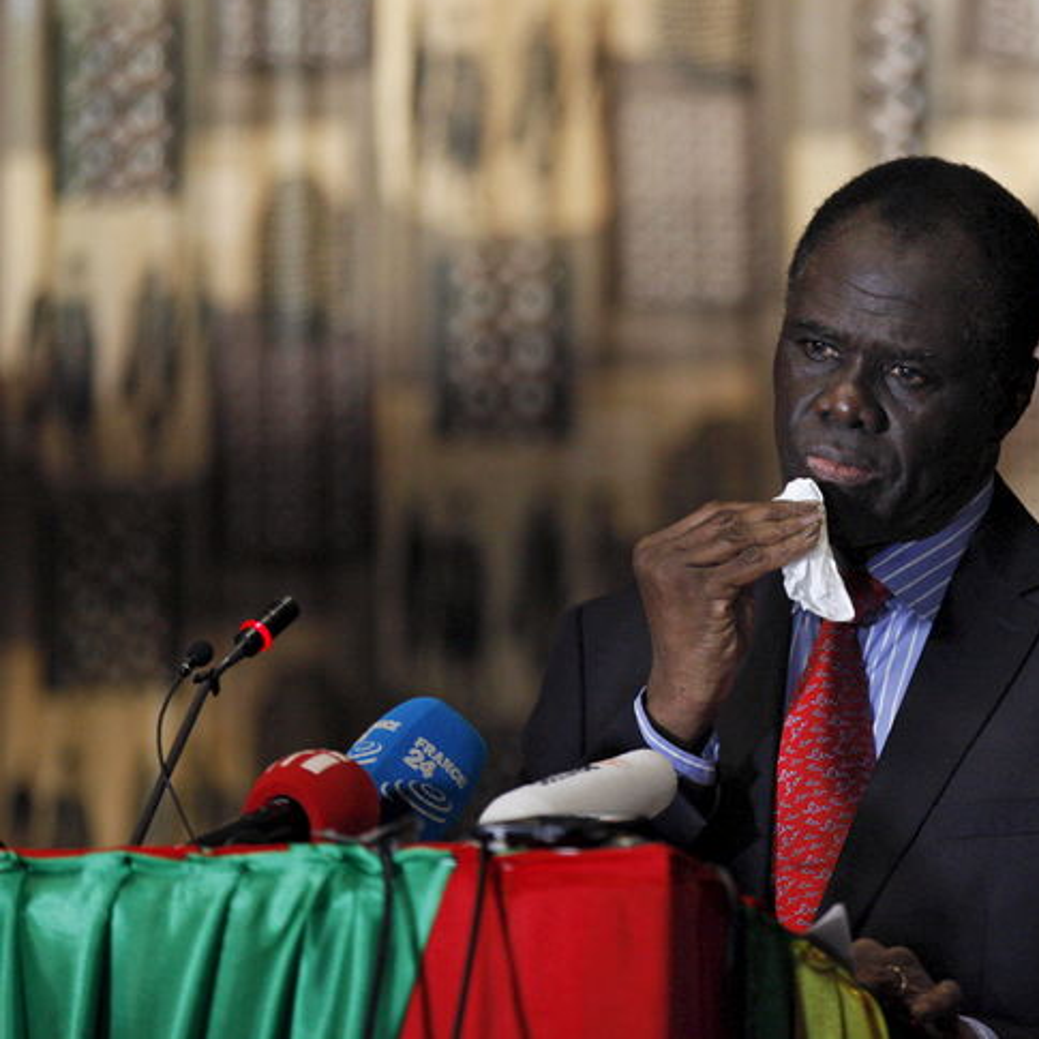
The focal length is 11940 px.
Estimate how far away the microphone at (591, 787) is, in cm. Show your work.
Edge pixels: (492, 800), (676, 795)
True span parallel to the image plane ≈ 12.2 cm
Span in the image = √((676 − 492)² + (800 − 795)²) = 184 px
Depth = focal length × true span ÷ span in the image = 11940 × 12.2 ÷ 184 = 791.7 cm
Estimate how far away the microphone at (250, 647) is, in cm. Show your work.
Edge pixels: (193, 684), (293, 597)
True span parallel to the image plane ≈ 9.0 cm
Span in the image = √((293 − 193)² + (684 − 597)²) = 133 px
Depth = focal length × true span ÷ span in the image = 11940 × 9.0 ÷ 133 = 808.0 cm
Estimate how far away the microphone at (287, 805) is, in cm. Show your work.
Edge pixels: (193, 839), (382, 821)
True span parallel to the image plane ≈ 12.6 cm
Span in the image = √((382 − 193)² + (839 − 821)²) = 190 px
Depth = focal length × true span ÷ span in the image = 11940 × 12.6 ÷ 190 = 791.8 cm
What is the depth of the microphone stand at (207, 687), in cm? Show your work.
Edge pixels: (249, 618), (138, 845)
True span parallel to the image plane ≈ 17.1 cm
Span in the image = √((249 − 138)² + (845 − 618)²) = 253 px
Depth = focal length × true span ÷ span in the image = 11940 × 17.1 ÷ 253 = 807.0 cm
